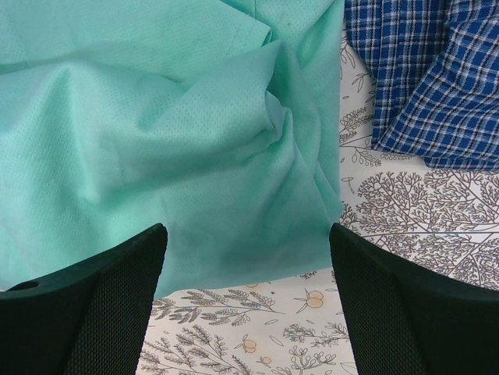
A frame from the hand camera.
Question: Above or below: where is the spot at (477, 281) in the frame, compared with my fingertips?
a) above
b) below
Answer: b

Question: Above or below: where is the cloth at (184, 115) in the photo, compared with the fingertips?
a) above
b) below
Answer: a

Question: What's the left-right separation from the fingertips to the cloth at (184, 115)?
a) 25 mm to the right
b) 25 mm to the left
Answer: b

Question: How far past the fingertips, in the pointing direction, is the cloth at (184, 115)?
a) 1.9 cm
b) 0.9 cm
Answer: a

